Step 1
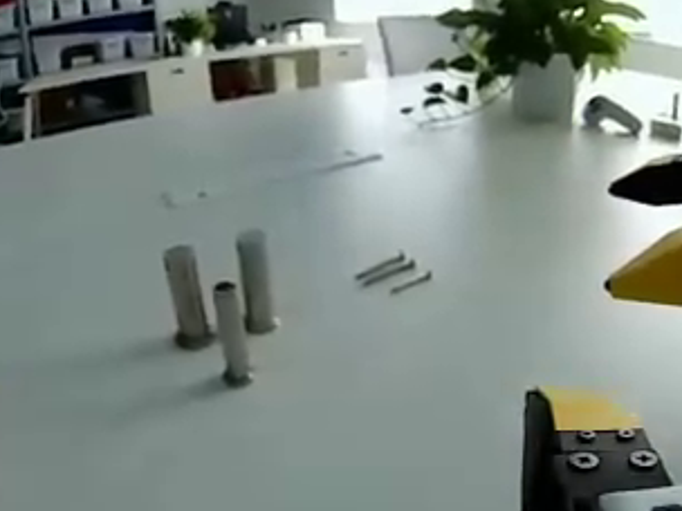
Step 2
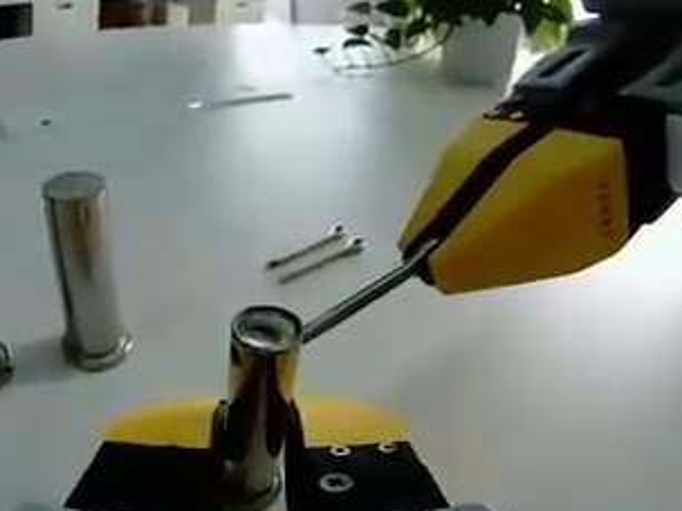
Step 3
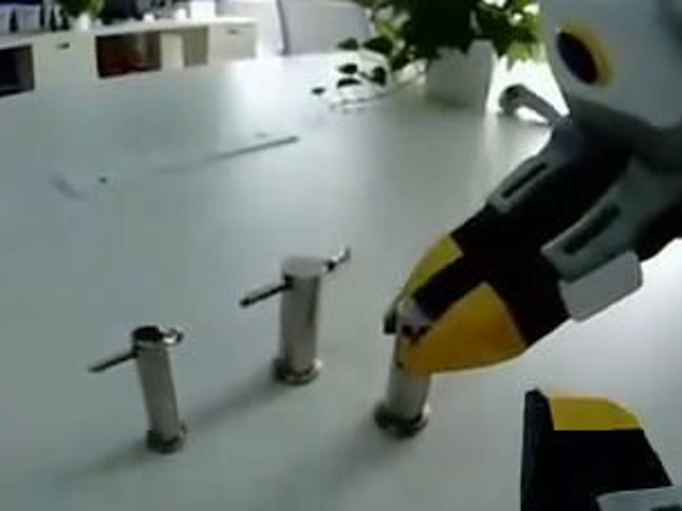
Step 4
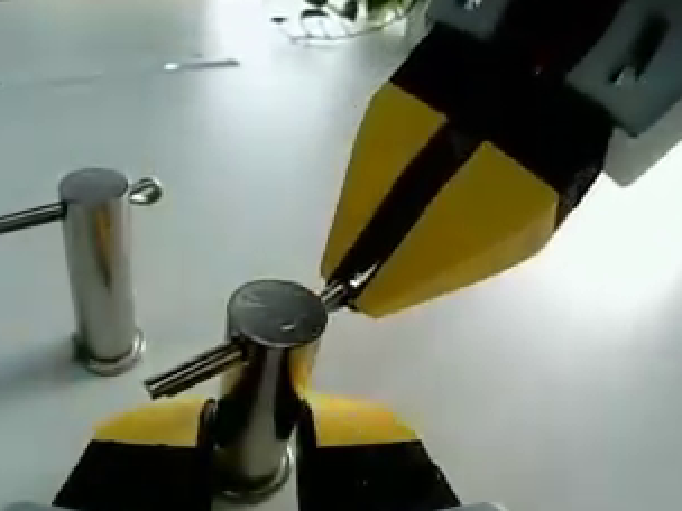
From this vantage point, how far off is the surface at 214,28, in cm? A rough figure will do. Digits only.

62

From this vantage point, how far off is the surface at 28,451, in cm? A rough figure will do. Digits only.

11

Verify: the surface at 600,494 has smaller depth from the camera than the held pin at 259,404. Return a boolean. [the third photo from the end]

false

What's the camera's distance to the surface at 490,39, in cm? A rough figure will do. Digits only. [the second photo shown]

68

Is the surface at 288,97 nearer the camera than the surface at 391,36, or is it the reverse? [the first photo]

surface at 288,97

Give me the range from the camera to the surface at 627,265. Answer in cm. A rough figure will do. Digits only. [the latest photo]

29

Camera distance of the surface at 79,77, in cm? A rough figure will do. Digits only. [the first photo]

275

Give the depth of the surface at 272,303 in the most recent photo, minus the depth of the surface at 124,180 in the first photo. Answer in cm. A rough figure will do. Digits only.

-50

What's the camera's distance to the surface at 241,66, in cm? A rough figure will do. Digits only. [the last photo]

47

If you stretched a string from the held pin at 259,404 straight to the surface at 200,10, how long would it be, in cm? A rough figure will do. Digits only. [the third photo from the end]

348

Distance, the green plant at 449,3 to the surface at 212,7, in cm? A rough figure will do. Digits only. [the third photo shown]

351

